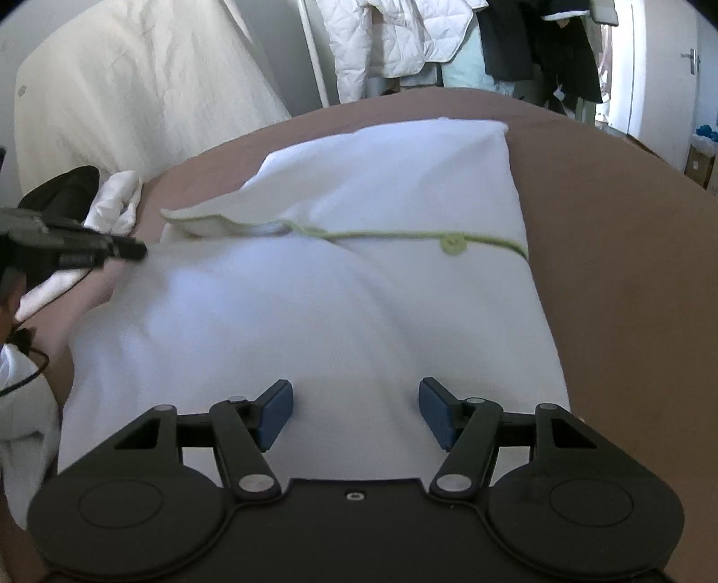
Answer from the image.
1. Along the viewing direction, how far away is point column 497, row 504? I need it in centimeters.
4.9 centimeters
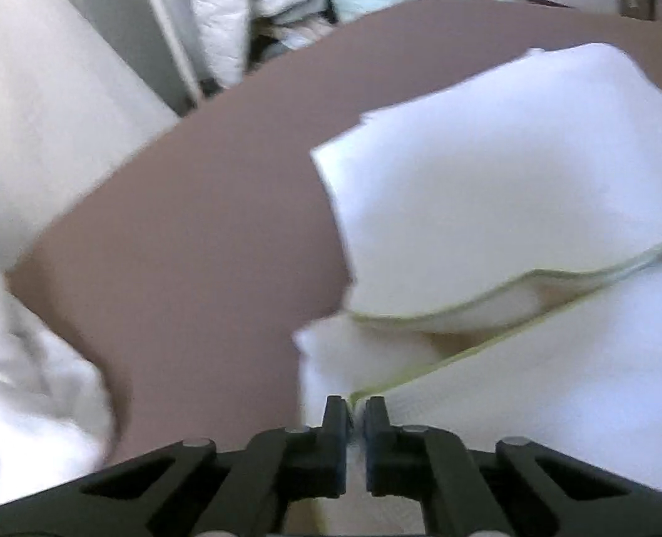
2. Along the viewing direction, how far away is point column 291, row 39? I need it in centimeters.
105.4 centimeters
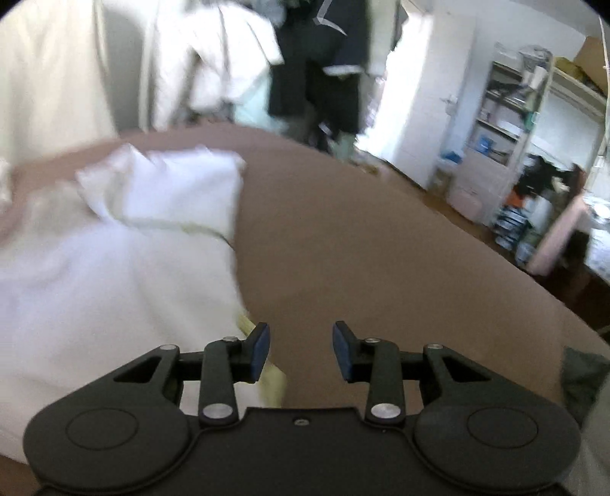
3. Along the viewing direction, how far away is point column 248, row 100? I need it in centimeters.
115.0 centimeters
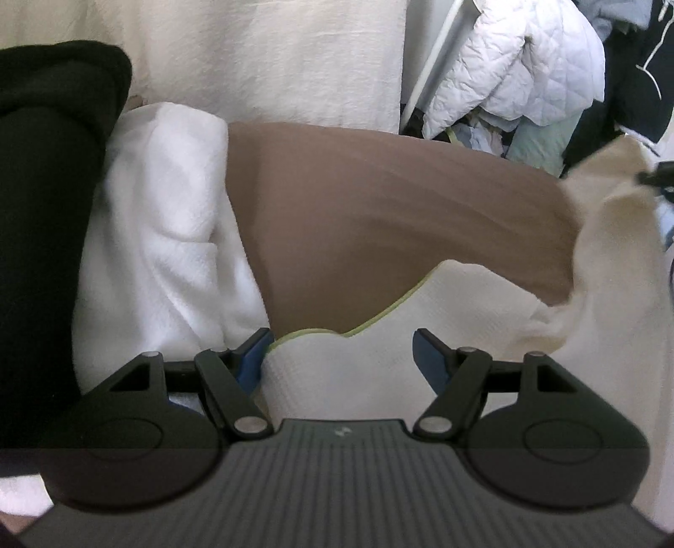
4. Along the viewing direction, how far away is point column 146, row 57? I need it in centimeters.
28.1 centimeters
